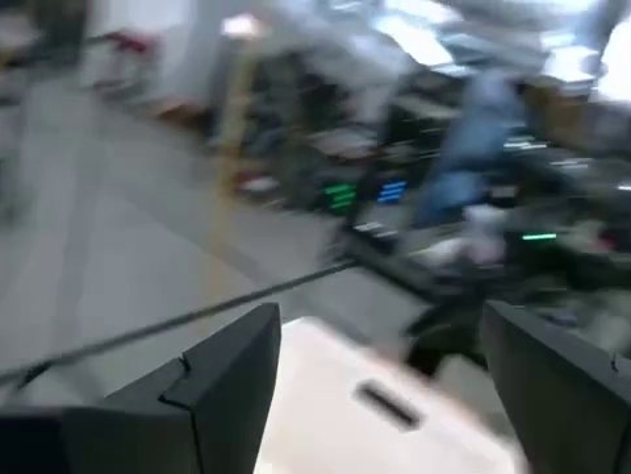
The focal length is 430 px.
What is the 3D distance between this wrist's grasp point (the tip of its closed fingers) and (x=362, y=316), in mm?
3055

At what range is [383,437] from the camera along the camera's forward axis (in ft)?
1.675

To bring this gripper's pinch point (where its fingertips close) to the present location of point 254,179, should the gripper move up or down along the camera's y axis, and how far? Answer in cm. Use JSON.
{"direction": "up", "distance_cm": 70.7}

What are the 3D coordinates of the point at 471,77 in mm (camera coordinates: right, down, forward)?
(351, -360, 941)

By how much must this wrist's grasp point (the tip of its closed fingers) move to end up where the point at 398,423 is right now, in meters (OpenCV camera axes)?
(0.084, 0.203, 0.393)

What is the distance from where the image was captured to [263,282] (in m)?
3.140

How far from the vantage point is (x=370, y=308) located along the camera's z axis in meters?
3.274

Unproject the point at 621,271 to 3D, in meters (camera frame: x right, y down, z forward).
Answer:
(0.411, 0.047, 0.546)

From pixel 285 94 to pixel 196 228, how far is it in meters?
2.215

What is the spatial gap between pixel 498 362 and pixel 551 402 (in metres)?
0.019

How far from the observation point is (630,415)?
2.19 inches

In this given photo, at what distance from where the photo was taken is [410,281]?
1.138m

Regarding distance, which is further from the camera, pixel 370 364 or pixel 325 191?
pixel 325 191

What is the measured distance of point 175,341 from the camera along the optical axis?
7.325 ft

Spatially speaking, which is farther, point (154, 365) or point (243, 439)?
point (154, 365)

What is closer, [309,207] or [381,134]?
[381,134]

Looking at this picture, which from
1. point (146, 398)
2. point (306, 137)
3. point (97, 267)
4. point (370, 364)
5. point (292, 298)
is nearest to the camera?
point (146, 398)

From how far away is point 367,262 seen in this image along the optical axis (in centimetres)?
119.4

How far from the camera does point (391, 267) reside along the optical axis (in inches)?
46.14

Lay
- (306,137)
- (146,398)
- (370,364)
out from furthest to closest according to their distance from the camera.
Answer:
(306,137) > (370,364) > (146,398)

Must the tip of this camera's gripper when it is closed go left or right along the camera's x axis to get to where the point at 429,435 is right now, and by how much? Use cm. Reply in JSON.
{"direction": "right", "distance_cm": 11.6}

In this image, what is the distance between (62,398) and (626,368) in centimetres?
202.7

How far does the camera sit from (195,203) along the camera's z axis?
4201mm

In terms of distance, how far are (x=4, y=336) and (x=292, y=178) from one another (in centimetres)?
368.1

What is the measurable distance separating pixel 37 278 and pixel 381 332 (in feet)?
6.901

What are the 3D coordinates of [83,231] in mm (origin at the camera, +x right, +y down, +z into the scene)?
(-1580, -39, 2981)

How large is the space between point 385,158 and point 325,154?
159.58 inches
